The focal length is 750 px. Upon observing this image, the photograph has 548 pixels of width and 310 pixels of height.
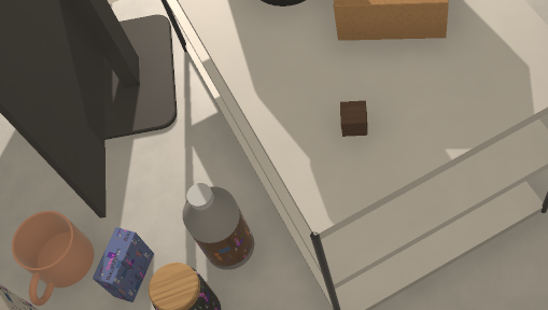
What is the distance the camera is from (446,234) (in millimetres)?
1002

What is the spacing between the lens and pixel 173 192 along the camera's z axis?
43.84 inches

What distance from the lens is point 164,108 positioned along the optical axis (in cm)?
117.1

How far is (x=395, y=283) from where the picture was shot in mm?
983

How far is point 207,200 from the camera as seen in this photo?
89.9cm

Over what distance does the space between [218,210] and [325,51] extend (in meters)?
0.257

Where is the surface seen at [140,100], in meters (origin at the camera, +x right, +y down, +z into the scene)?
(-0.208, -0.085, 1.184)

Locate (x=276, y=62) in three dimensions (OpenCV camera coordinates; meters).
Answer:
(0.002, -0.097, 0.785)

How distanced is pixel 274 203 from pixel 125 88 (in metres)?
0.323

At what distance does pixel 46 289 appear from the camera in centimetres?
105.0

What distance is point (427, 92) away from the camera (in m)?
0.741

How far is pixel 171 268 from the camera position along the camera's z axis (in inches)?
36.52
